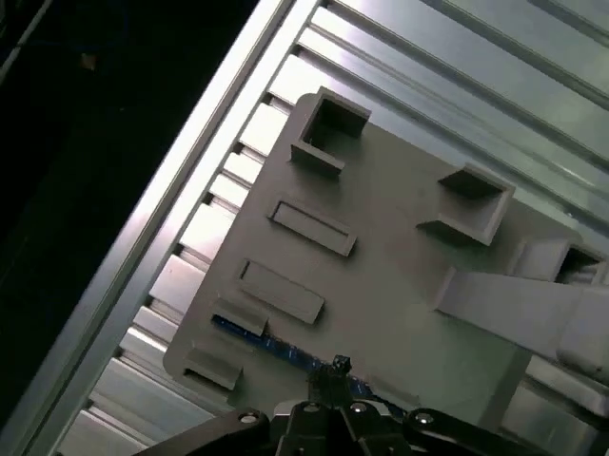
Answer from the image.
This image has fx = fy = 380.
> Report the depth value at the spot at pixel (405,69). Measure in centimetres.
26.0 cm.
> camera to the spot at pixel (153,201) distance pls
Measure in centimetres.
25.2 cm.
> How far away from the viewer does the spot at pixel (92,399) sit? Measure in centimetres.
24.8 cm.
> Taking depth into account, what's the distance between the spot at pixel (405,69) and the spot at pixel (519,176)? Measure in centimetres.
10.8 cm.
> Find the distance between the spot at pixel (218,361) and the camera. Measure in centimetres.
23.9 cm.
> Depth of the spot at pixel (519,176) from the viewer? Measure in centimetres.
26.0 cm.
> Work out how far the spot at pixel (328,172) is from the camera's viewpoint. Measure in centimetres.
23.2 cm.
